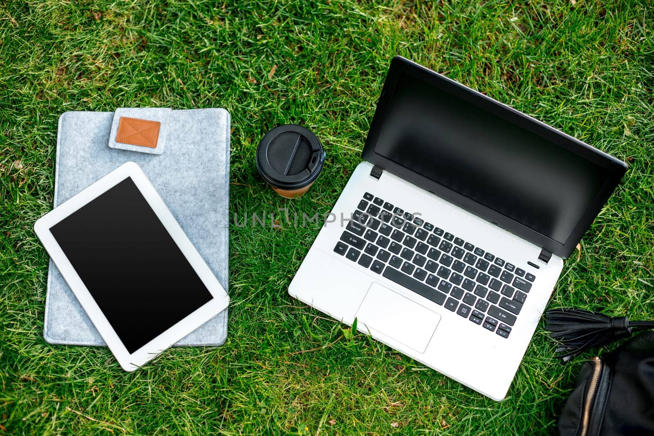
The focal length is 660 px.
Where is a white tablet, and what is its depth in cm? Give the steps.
Pixel: (130, 266)
Edge pixels: (81, 191), (179, 338)
Apparent span = √((179 - 81)² + (338 - 191)²) = 177 px
Actual span ≈ 25.6 cm
Depth = focal length × actual span / apparent span = 660 × 25.6 / 177 = 95.5 cm
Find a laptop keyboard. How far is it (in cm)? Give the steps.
Pixel: (435, 264)
Edge pixels: (349, 222), (520, 308)
Apparent span = √((520 - 349)² + (308 - 222)²) = 191 px
Actual span ≈ 26.8 cm
Depth = focal length × actual span / apparent span = 660 × 26.8 / 191 = 92.6 cm
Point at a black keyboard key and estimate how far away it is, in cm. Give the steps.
Pixel: (414, 285)
Edge pixels: (384, 270), (444, 300)
Apparent span = √((444 - 384)² + (300 - 270)²) = 67 px
Actual span ≈ 9.4 cm
Depth = focal length × actual span / apparent span = 660 × 9.4 / 67 = 92.6 cm
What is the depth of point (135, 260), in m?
0.954
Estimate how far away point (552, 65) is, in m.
1.054
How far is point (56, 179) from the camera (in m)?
0.996
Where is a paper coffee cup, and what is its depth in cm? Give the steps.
Pixel: (290, 159)
Edge pixels: (289, 124), (290, 197)
Apparent span = √((290 - 289)² + (197 - 124)²) = 73 px
Actual span ≈ 10.0 cm
Depth = focal length × actual span / apparent span = 660 × 10.0 / 73 = 90.4 cm
